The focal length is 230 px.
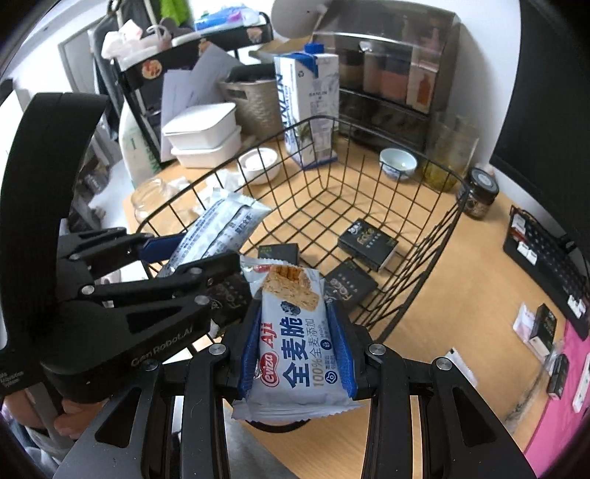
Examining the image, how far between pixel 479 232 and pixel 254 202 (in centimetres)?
34.9

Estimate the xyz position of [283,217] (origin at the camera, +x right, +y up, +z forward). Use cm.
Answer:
(-1.6, 4.3, 32.7)

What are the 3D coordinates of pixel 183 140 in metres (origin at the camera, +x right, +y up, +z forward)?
(-0.215, 0.208, 0.368)

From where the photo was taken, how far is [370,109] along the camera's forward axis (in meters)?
0.343

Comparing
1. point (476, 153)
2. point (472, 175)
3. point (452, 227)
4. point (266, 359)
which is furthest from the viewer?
point (476, 153)

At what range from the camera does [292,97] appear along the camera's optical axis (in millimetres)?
276

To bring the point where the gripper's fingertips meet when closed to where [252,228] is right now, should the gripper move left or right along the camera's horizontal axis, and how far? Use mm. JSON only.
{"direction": "left", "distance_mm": 34}

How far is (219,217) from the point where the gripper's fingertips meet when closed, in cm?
9.2

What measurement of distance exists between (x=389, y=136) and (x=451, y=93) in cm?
18.7

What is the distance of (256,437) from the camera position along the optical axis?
169mm

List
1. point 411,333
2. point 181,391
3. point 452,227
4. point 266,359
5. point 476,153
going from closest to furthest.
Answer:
point 181,391 → point 266,359 → point 452,227 → point 411,333 → point 476,153

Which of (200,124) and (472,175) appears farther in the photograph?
(200,124)

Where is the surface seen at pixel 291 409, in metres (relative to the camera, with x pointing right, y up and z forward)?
(-0.001, -0.066, 0.076)

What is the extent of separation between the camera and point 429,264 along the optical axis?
135 millimetres

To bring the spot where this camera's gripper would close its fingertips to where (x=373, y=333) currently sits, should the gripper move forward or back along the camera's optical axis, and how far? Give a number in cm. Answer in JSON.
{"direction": "forward", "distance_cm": 9.3}

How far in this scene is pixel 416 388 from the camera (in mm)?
62

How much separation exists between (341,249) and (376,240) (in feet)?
0.157

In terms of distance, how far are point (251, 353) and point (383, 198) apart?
0.319 m

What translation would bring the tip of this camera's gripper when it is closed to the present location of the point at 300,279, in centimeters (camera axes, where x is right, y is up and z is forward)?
(0.3, 1.7, 0.5)

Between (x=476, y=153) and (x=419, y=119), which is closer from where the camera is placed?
(x=419, y=119)

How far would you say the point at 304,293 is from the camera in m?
0.125

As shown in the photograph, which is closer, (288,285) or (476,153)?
(288,285)

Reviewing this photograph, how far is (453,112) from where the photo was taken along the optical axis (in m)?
0.320

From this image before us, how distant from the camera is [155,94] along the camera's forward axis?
0.333 metres

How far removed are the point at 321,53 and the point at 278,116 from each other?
0.583 ft

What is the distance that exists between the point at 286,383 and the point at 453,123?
45.5cm

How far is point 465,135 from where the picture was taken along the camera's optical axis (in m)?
0.241
